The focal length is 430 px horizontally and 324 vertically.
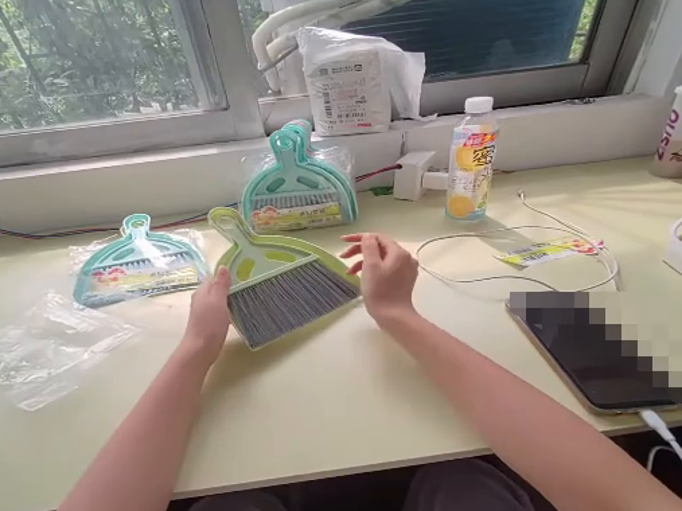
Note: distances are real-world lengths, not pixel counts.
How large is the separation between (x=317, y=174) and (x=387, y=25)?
46.7 cm

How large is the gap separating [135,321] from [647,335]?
1.740 feet

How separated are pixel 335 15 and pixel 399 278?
0.701 metres

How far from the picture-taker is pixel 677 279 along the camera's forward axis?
509mm

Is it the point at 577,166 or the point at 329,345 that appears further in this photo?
the point at 577,166

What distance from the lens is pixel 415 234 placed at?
639 mm

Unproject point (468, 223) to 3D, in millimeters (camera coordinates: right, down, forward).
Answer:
(190, -63, 664)

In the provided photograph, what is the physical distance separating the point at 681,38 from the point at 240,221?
0.831m

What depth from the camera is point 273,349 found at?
0.408 metres

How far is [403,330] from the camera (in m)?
0.381

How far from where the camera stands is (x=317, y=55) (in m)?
0.631

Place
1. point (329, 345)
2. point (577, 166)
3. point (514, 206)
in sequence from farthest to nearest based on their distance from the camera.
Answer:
point (577, 166) > point (514, 206) > point (329, 345)

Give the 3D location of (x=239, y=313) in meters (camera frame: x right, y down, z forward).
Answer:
(-0.103, 0.077, 0.421)

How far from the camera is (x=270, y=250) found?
1.568ft

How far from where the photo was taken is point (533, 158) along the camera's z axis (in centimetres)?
85.7

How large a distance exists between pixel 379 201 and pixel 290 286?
361 millimetres

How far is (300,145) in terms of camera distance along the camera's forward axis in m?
0.606

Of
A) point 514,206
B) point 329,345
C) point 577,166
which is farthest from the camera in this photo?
point 577,166

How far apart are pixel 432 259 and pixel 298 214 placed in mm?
221

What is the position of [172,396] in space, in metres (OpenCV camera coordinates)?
(-0.135, 0.149, 0.329)

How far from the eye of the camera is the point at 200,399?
34.9cm
